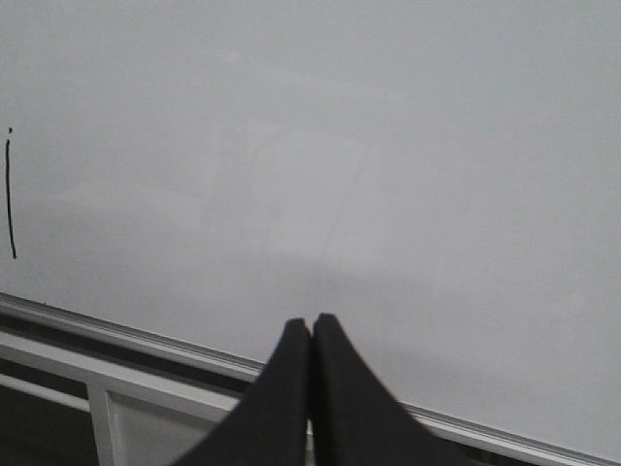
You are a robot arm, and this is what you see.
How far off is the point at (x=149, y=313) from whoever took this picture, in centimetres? 36.8 cm
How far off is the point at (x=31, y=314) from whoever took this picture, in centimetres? 40.0 cm
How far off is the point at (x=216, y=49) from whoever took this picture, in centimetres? 27.5 cm
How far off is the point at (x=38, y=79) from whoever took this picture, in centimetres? 31.1 cm
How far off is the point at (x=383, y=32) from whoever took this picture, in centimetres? 25.1 cm
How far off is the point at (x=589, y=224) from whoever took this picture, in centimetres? 26.3 cm
